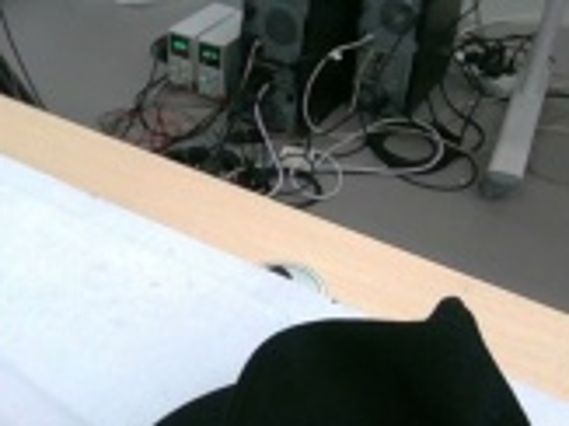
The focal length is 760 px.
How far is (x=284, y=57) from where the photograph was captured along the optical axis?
1.762m

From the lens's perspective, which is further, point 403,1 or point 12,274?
point 403,1

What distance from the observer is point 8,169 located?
0.585 meters

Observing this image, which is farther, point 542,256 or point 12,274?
point 542,256

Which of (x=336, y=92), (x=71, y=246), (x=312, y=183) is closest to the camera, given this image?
(x=71, y=246)

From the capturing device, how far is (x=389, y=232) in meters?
1.616

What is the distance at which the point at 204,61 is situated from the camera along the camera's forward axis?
1956 millimetres

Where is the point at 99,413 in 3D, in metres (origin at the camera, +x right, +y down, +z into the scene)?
(-0.103, 0.111, 0.406)

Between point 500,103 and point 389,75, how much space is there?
33.5cm

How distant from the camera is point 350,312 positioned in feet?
1.587

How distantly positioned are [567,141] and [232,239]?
154.3 cm

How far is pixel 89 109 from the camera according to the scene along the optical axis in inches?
76.51

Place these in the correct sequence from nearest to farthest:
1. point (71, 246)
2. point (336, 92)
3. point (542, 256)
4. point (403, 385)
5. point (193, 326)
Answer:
point (403, 385)
point (193, 326)
point (71, 246)
point (542, 256)
point (336, 92)

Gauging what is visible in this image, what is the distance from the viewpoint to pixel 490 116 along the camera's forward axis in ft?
6.555

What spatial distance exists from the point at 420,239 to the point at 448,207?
0.131 m

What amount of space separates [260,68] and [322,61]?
148 millimetres

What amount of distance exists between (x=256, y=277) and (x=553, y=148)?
1.549 meters

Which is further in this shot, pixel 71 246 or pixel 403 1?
pixel 403 1

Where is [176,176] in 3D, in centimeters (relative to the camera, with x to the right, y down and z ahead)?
(-9.0, -3.0, 61.9)

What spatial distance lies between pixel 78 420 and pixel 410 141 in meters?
1.556

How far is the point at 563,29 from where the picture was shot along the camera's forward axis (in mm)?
2438

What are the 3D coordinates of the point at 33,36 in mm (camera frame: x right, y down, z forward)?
(-777, -547, 2277)

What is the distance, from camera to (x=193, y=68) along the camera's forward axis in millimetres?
1982
